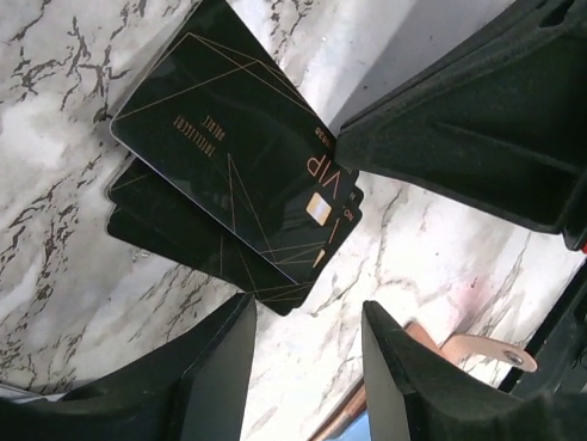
- How far in front of the end effector tip, along its axis, is the black card at 216,120, in centimetres? Digits only.
= 4.0
- Is the black card at 216,120 rightward of where the gripper currently is?
= no
